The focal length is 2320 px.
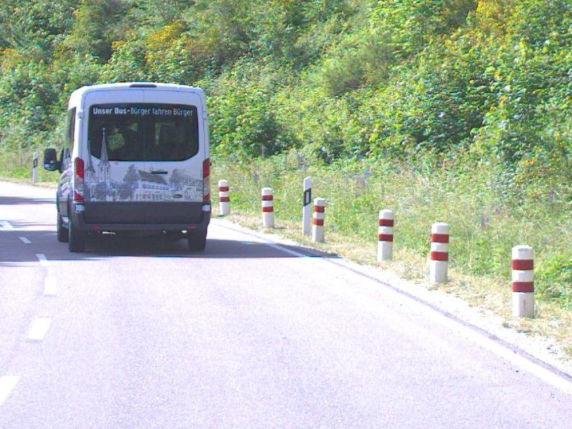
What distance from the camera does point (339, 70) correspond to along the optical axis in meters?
75.2

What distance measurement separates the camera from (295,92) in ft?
247

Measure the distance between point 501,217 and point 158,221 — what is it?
4828mm

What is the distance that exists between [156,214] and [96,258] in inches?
53.4

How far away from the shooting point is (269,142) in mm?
61971

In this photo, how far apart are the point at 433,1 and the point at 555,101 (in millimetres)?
27809

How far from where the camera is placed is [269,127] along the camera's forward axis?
6170 centimetres

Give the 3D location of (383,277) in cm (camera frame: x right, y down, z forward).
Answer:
(114, 73, 2715)

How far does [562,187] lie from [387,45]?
37.0m

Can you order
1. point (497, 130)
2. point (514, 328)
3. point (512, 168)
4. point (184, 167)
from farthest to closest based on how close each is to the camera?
point (497, 130) → point (512, 168) → point (184, 167) → point (514, 328)

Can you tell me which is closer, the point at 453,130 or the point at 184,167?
the point at 184,167

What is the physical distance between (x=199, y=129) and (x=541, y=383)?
17.7 meters

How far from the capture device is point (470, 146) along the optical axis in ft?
160

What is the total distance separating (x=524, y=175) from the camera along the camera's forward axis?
38202mm

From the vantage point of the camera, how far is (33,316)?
21.3 meters

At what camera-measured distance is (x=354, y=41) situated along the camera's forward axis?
78.1 metres

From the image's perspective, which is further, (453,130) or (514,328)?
(453,130)

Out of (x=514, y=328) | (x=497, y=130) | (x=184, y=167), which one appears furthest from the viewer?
(x=497, y=130)

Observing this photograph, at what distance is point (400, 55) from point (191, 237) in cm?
3547

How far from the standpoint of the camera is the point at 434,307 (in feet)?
74.1

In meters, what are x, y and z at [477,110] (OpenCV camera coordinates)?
(3.92, -2.10, 47.40)

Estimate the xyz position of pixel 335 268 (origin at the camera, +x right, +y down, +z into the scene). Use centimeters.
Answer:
(62, 67, 2949)

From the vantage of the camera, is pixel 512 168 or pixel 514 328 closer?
pixel 514 328
